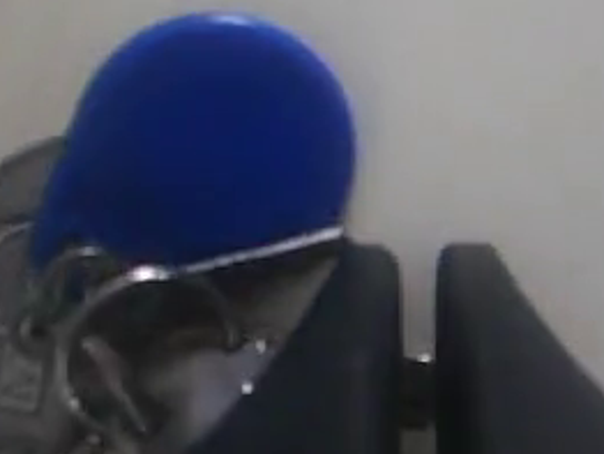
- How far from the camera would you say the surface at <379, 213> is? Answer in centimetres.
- 13.4 centimetres, roughly.
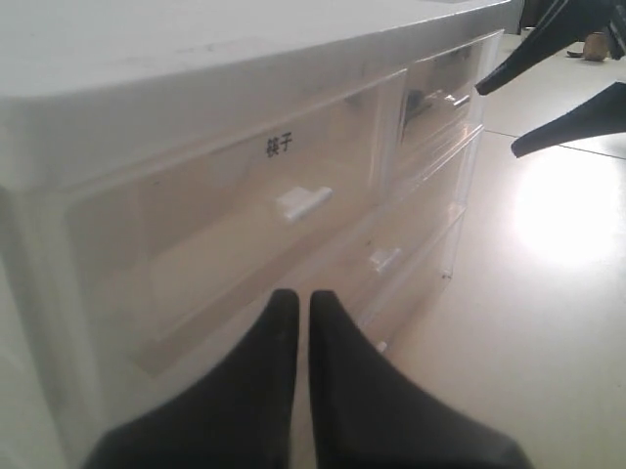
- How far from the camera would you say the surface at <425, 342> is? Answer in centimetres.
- 37.5 centimetres, roughly.
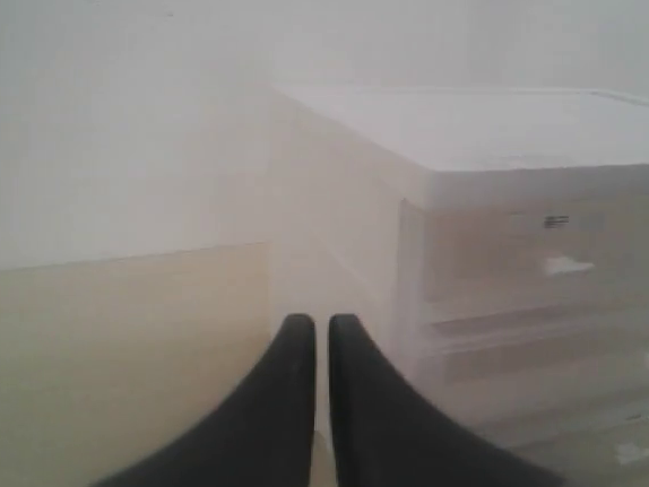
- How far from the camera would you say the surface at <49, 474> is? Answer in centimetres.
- 37.6 centimetres, roughly.
